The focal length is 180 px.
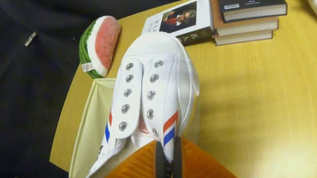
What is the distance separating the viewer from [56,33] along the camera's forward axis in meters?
0.87

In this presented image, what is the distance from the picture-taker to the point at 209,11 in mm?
441

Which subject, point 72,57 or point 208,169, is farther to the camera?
point 72,57

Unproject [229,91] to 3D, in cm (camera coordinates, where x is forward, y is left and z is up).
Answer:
(39.6, -16.6, -0.9)

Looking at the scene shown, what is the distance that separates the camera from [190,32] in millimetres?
449

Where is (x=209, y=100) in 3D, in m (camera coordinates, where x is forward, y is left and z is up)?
(0.410, -0.121, -0.034)

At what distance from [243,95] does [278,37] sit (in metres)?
0.21

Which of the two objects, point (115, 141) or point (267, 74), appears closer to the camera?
point (115, 141)

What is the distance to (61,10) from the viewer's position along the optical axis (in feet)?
2.47

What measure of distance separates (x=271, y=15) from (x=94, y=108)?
49.6 cm

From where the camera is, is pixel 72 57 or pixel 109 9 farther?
pixel 72 57

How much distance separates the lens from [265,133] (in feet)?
1.03

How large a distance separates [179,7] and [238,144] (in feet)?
1.65

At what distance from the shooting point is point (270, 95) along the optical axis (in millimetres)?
341

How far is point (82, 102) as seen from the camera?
0.69m

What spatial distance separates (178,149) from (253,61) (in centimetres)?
37.6

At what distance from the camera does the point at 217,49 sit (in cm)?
46.2
